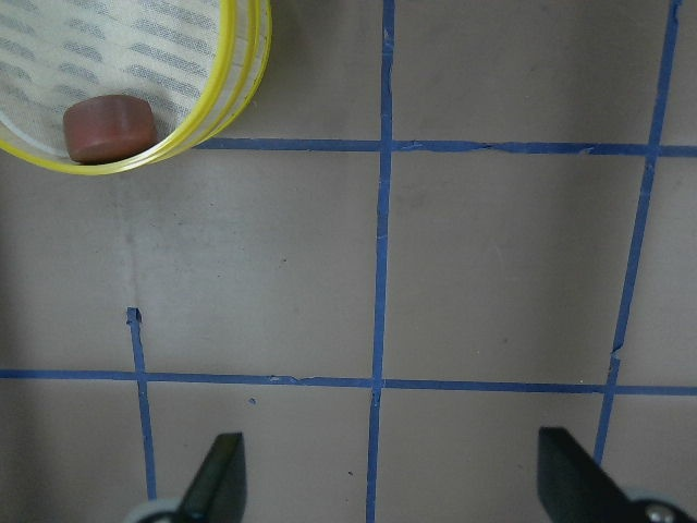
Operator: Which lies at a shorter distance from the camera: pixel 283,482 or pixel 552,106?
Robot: Pixel 552,106
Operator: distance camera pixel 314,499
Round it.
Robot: Roughly 56 cm
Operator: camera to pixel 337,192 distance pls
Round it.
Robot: Roughly 47 cm
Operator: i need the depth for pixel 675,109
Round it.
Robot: Roughly 43 cm
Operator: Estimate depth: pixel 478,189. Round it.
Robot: Roughly 46 cm
